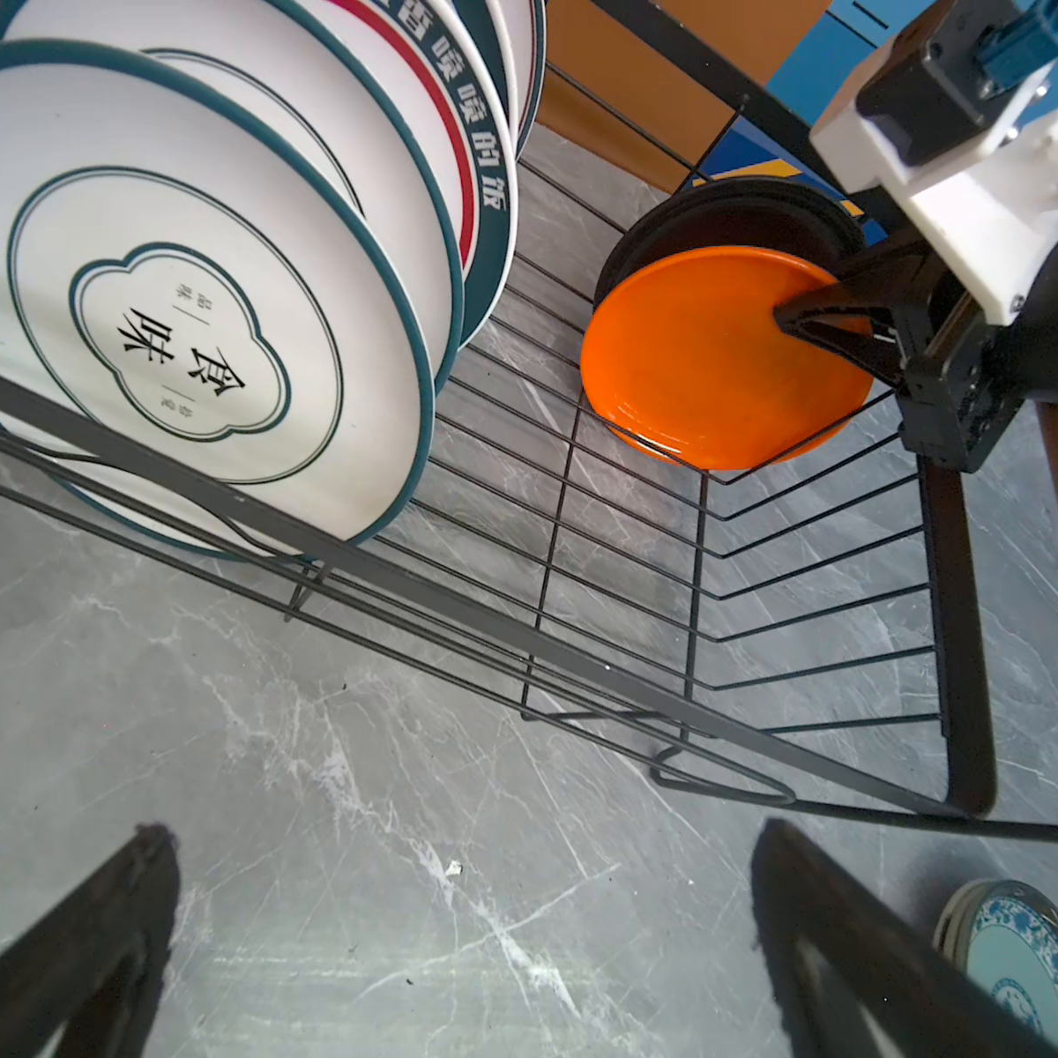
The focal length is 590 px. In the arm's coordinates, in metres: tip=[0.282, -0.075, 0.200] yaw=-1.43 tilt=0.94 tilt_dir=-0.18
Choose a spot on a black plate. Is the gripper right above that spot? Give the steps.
Black plate: at (739, 211)
Where the gripper would land: (284, 820)
Gap right in the picture ≈ 0.186 m
Gap up in the picture ≈ 0.277 m
Picture right, in the arm's axes = (cos(yaw), sin(yaw)) = (cos(-1.43), sin(-1.43)) = (0.140, -0.990)
Picture up, in the arm's axes = (-sin(yaw), cos(yaw)) = (0.990, 0.140)
Move = gap right × picture right + gap up × picture up = 0.186 × (0.140, -0.990) + 0.277 × (0.990, 0.140) = (0.300, -0.145) m
Goal = tip + move = (0.282, -0.075) + (0.300, -0.145) = (0.582, -0.220) m
Distance to move = √(0.300² + (-0.145)²) = 0.333 m
Lined up (within 0.02 m)? 0.333 ≥ 0.02, so no
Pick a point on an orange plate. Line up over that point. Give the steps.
Orange plate: at (697, 376)
Where the gripper would land: (284, 820)
Gap right in the picture ≈ 0.204 m
Gap up in the picture ≈ 0.224 m
Picture right, in the arm's axes = (cos(yaw), sin(yaw)) = (cos(-1.43), sin(-1.43)) = (0.140, -0.990)
Picture up, in the arm's axes = (-sin(yaw), cos(yaw)) = (0.990, 0.140)
Move = gap right × picture right + gap up × picture up = 0.204 × (0.140, -0.990) + 0.224 × (0.990, 0.140) = (0.250, -0.171) m
Goal = tip + move = (0.282, -0.075) + (0.250, -0.171) = (0.532, -0.246) m
Distance to move = √(0.250² + (-0.171)²) = 0.303 m
Lined up already (within 0.02 m)? 0.303 ≥ 0.02, so no
